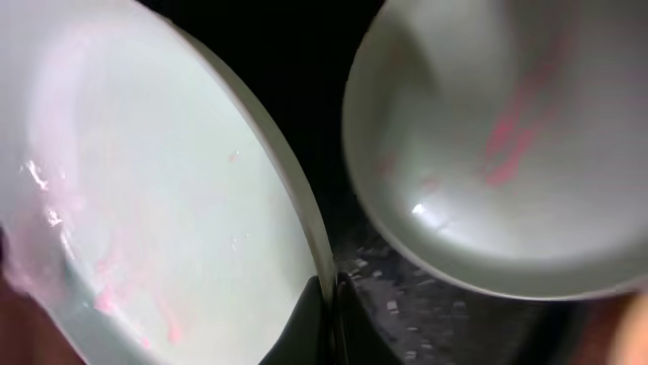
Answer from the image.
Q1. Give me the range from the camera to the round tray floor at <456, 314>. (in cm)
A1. 21.0

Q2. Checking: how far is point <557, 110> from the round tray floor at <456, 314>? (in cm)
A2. 13.7

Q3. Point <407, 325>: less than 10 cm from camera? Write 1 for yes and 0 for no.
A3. 0

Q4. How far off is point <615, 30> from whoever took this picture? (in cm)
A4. 17.3

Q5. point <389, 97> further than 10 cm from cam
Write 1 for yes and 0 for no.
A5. 1

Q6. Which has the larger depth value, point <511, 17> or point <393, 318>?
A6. point <393, 318>

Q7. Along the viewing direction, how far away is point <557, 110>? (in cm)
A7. 18.4

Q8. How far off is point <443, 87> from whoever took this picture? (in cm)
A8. 19.5

